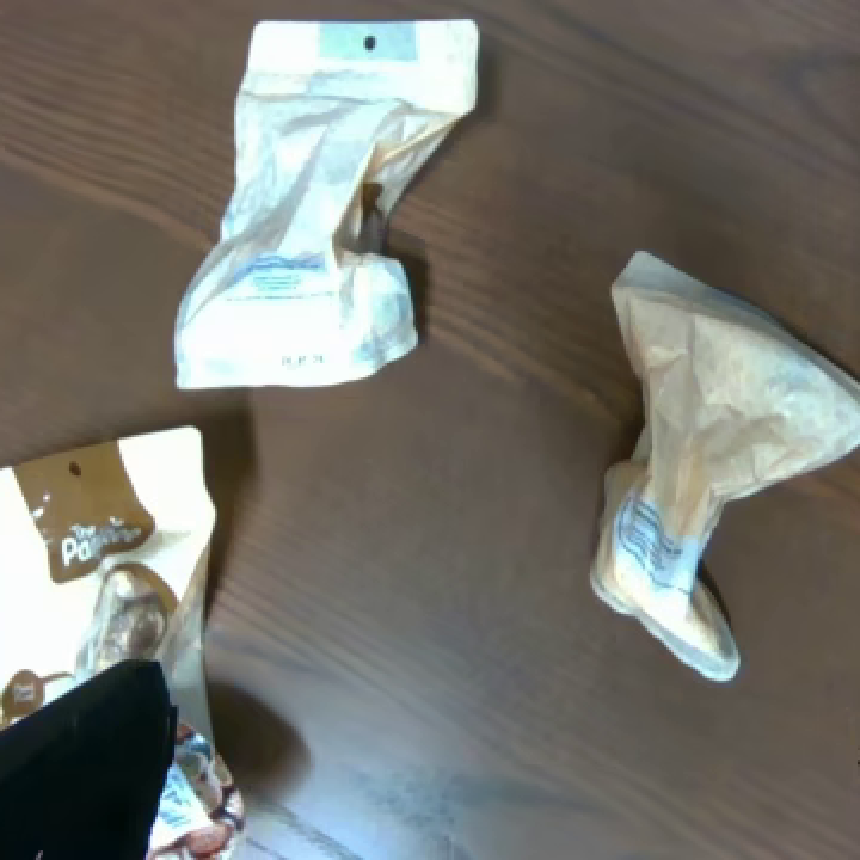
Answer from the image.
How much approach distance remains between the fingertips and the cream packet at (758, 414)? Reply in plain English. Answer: The remaining forward travel before the fingers are even with the cream packet at (758, 414) is 11.0 inches.
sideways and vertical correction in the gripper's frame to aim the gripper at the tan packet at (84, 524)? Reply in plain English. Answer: The in-plane displacement from the gripper axis to the tan packet at (84, 524) amounts to 7.7 inches to the left and 5.7 inches down.
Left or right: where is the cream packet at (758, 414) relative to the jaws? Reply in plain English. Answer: Measured against the claw, the cream packet at (758, 414) lies right.
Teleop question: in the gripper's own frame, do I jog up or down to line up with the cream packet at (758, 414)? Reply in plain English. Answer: For pointing at the cream packet at (758, 414), the required vertical shift in the tool frame is down.
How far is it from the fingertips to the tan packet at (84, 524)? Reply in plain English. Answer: Measured at the fingertips, my distance to the tan packet at (84, 524) is 14.1 inches.
